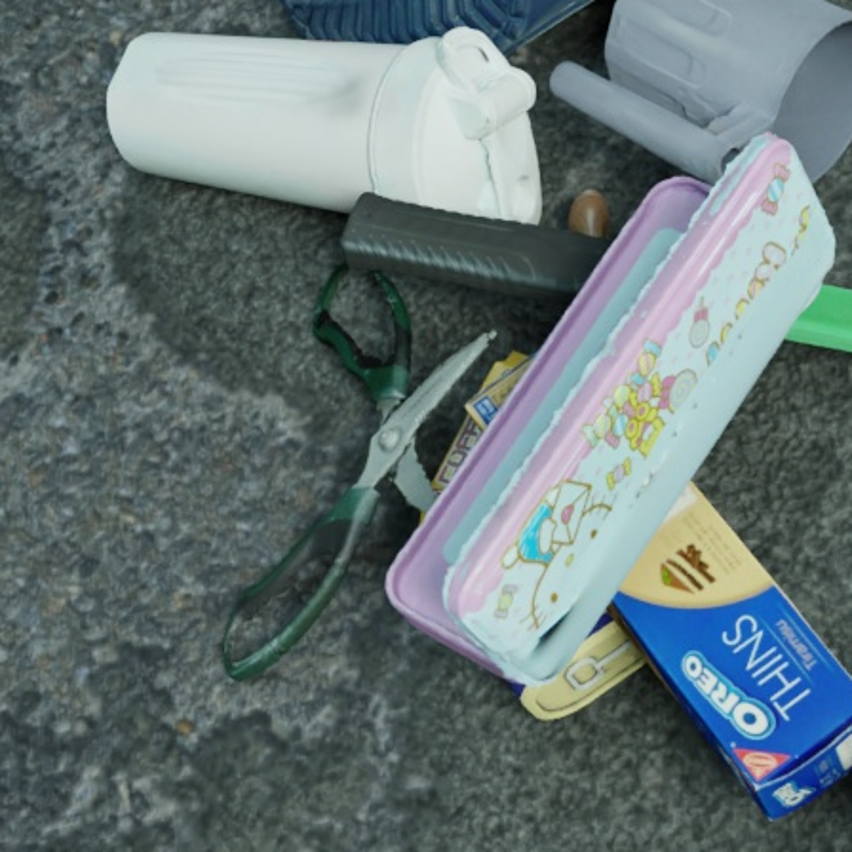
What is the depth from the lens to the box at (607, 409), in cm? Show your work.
Edge pixels: (795, 151), (453, 650)
Actual size across the line of sight ≈ 22.2 cm
Size in the image = √((795 - 453)² + (650 - 151)²) = 605 px
Focal length ≈ 1750 px
Distance = focal length × actual size / size in the image = 1750 × 22.2 / 605 = 64.2 cm
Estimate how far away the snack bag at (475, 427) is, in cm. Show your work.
Edge pixels: (520, 352), (431, 486)
Actual size across the line of sight ≈ 7.5 cm
Size in the image = √((520 - 431)² + (486 - 352)²) = 161 px
Distance = focal length × actual size / size in the image = 1750 × 7.5 / 161 = 81.5 cm
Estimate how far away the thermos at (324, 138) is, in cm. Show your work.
Edge pixels: (105, 103), (531, 127)
Actual size across the line of sight ≈ 21.0 cm
Size in the image = √((531 - 105)² + (127 - 103)²) = 427 px
Distance = focal length × actual size / size in the image = 1750 × 21.0 / 427 = 86.1 cm
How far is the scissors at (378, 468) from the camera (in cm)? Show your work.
Edge pixels: (386, 275), (241, 680)
Actual size across the line of sight ≈ 20.1 cm
Size in the image = √((386 - 241)² + (680 - 275)²) = 430 px
Distance = focal length × actual size / size in the image = 1750 × 20.1 / 430 = 81.8 cm
